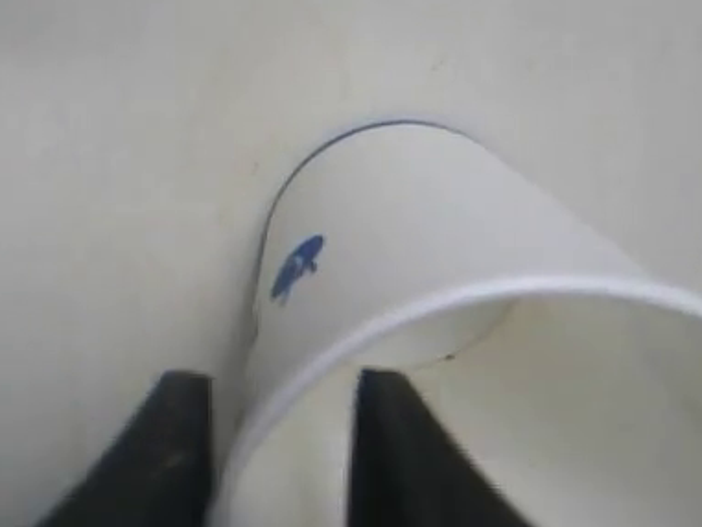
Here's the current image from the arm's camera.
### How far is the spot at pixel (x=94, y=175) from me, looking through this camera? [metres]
0.170 metres

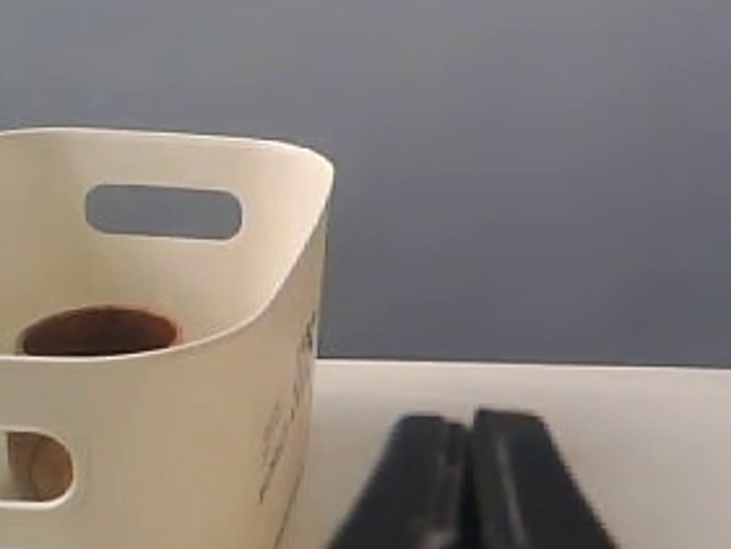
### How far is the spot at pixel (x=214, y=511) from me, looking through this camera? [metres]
0.434 metres

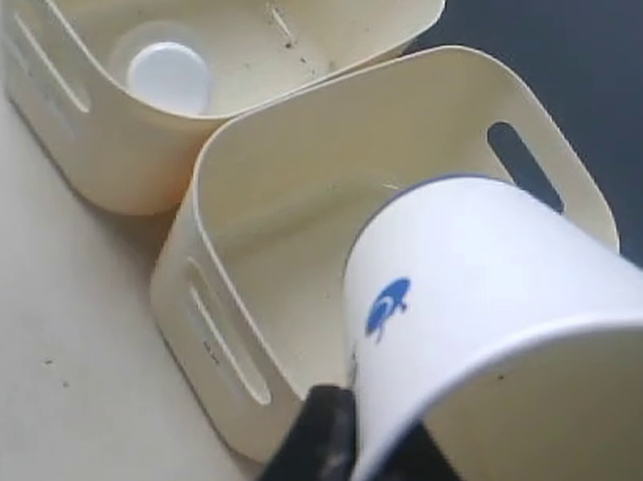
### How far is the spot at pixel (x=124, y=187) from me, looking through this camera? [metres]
0.447 metres

